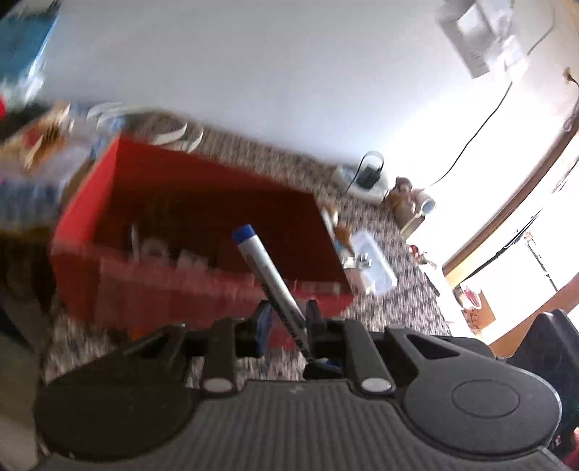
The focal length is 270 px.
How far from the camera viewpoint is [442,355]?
0.242 feet

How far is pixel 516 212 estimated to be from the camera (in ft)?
4.154

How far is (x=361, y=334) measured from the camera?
0.092 meters

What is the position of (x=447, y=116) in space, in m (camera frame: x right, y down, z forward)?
(0.540, -0.449, 0.788)

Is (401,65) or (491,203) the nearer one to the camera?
(401,65)

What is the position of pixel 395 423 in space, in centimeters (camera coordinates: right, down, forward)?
(2.0, 3.7, 4.3)

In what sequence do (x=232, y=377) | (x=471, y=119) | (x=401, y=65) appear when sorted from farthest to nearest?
(x=471, y=119)
(x=401, y=65)
(x=232, y=377)

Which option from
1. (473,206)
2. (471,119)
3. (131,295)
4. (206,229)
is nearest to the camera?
(131,295)

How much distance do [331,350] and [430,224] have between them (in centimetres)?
128.1

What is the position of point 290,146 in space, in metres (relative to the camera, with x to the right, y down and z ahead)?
(-0.023, -0.286, 0.784)

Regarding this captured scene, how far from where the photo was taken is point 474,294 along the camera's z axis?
2.045m

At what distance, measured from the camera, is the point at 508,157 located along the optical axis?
3.247 ft

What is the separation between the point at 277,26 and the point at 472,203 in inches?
47.43

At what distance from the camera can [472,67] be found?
18.59 inches

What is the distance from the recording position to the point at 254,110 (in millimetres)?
672

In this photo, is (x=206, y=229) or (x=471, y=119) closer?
(x=206, y=229)

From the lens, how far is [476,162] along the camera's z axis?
0.973 metres

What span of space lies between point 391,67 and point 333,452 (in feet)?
2.808

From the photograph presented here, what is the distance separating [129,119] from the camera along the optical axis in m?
0.530

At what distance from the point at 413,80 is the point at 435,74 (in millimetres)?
93

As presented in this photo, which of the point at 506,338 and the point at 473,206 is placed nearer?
the point at 473,206

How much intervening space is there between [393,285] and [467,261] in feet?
4.270

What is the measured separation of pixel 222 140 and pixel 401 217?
595 millimetres
